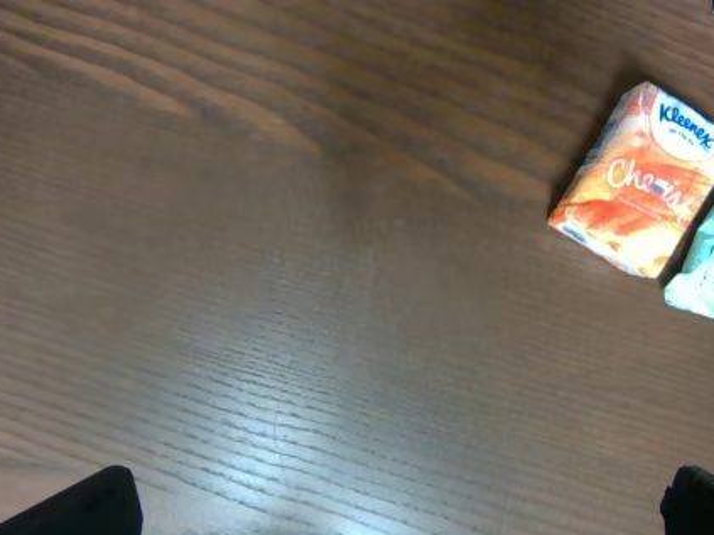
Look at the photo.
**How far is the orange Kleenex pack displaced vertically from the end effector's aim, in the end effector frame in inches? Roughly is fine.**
up by 1

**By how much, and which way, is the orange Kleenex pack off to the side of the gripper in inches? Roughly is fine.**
right by 5

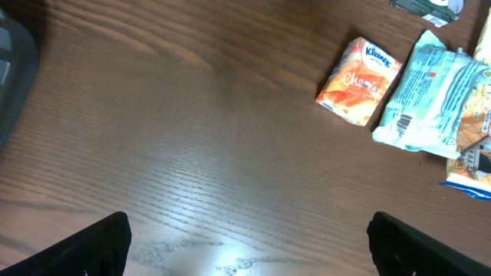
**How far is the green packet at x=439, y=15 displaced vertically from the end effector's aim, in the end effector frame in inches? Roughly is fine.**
up by 3

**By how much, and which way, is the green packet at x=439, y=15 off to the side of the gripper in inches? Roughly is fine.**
right by 8

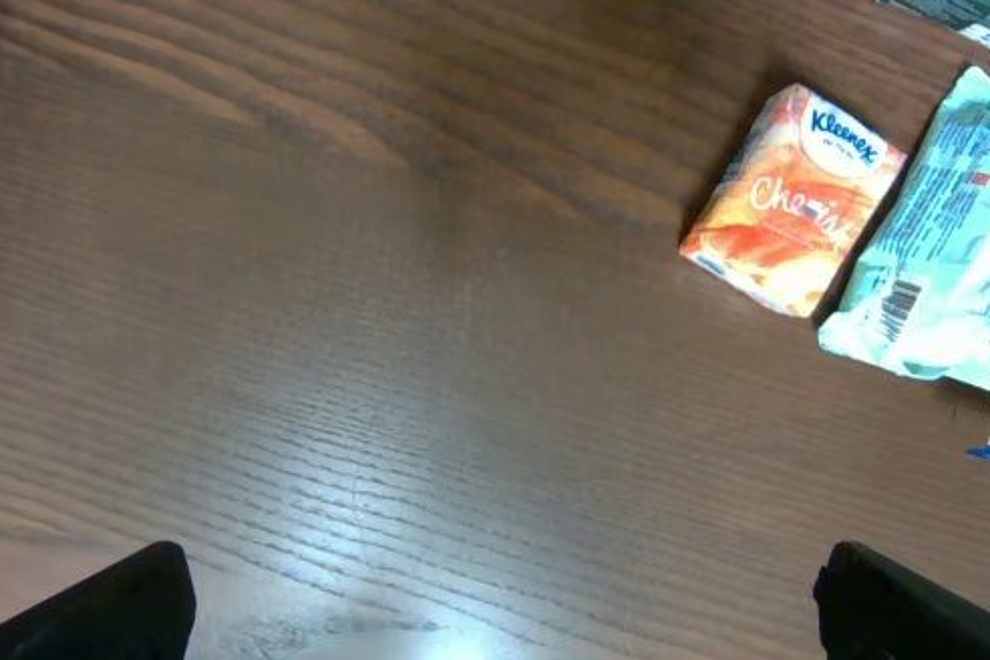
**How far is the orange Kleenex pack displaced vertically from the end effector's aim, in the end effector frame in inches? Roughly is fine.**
up by 1

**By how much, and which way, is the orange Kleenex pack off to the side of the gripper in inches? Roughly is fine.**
right by 5

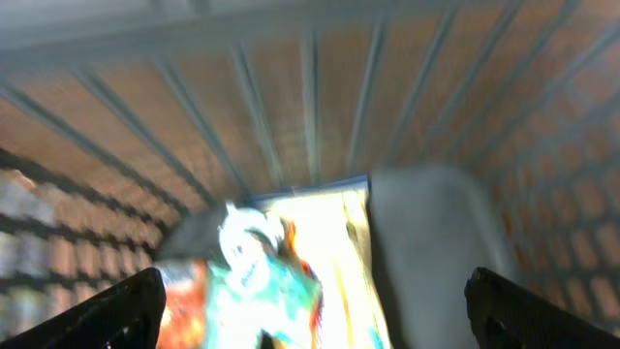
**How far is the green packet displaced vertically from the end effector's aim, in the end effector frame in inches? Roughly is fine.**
down by 6

